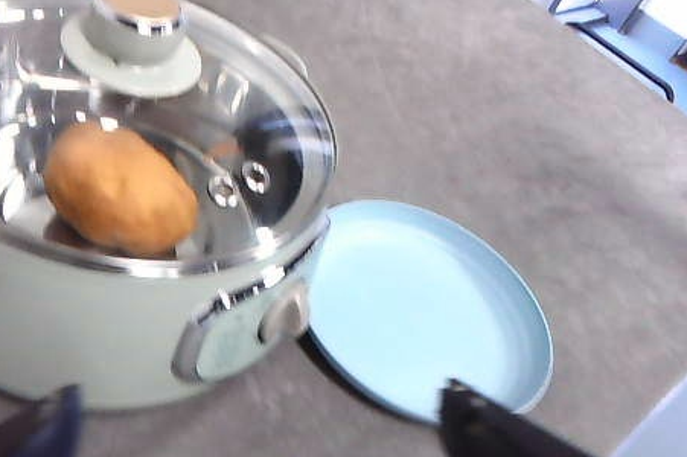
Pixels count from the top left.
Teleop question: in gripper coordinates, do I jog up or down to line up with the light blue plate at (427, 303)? down
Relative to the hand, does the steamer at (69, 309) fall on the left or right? left
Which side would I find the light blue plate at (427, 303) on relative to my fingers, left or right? right
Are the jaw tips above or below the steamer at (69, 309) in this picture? below
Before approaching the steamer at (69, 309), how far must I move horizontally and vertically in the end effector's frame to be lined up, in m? left: 0.088 / down: 0.058
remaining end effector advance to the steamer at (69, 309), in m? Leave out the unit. 0.173
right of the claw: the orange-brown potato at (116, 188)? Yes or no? no
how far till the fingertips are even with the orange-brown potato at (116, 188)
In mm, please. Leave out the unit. 254
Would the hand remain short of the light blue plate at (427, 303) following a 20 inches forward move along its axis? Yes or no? no
